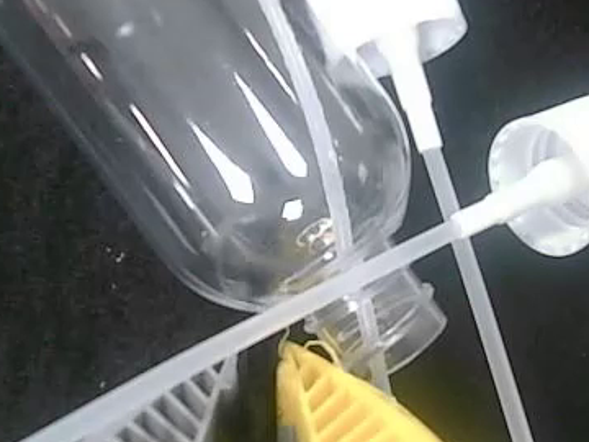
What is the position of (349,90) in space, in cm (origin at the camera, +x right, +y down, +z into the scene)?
(0.8, -2.0, 11.3)

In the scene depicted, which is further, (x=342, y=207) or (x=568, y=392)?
(x=568, y=392)

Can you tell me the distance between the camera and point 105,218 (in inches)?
5.49

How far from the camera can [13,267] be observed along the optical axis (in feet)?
0.454

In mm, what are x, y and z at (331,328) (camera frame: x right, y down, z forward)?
(6, 17, 119)

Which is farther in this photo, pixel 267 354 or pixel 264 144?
pixel 267 354

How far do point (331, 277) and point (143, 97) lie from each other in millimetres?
38

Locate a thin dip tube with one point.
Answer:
[67, 434]

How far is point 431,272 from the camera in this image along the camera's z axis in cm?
13.9

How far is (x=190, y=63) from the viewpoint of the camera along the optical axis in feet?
0.347

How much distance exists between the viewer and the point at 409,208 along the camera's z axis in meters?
0.140

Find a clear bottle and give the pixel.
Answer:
[198,105]

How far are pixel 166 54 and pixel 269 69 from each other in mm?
14

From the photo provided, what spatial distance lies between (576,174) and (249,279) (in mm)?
54

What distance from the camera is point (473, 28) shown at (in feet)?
0.480

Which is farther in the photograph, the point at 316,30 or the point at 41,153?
the point at 41,153

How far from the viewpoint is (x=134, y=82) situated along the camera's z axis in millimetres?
107

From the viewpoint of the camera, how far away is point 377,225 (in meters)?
0.113
